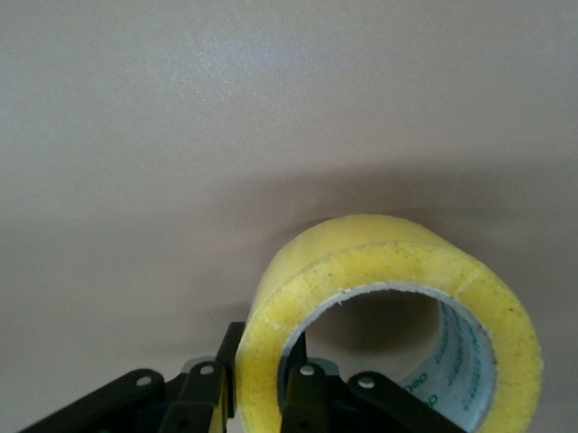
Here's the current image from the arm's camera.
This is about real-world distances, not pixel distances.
How far are the spot at pixel (x=92, y=185) and the spot at pixel (x=503, y=418) from each other?
Answer:
218 mm
300 mm — is the spot at pixel (x=408, y=152) closer than that to the camera? (Y/N)
Answer:
Y
Could you figure out which of the spot at pixel (x=540, y=142) and the spot at pixel (x=48, y=359) is farther away?
Answer:
The spot at pixel (x=48, y=359)
Tell which is farther away: the spot at pixel (x=92, y=185) or the spot at pixel (x=503, y=418).
Answer:
The spot at pixel (x=92, y=185)
